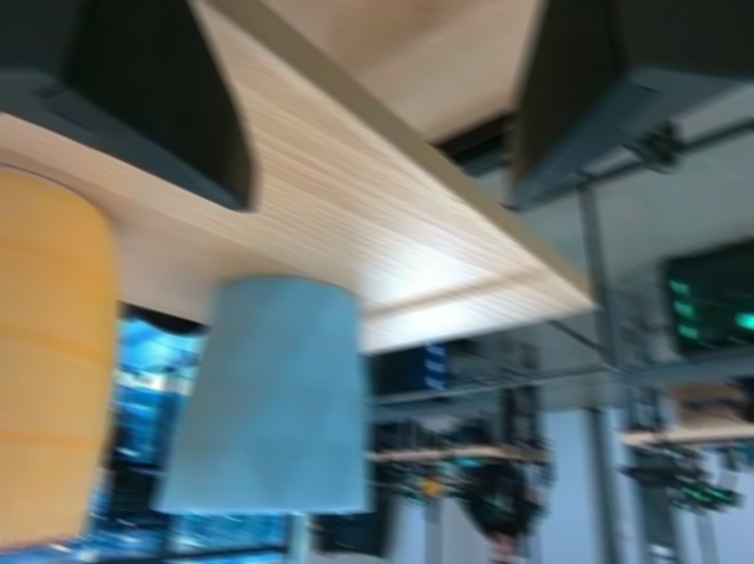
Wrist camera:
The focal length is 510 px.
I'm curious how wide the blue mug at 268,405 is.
Something like 0.078 m.
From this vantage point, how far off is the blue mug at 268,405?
Somewhere near 0.204 m.
